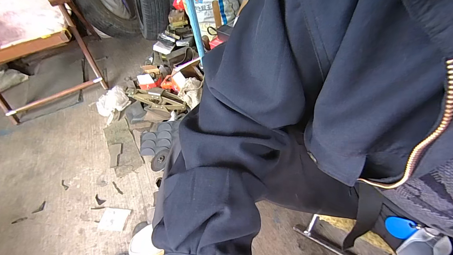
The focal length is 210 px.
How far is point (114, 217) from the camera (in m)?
0.74
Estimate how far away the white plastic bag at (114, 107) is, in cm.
107.4
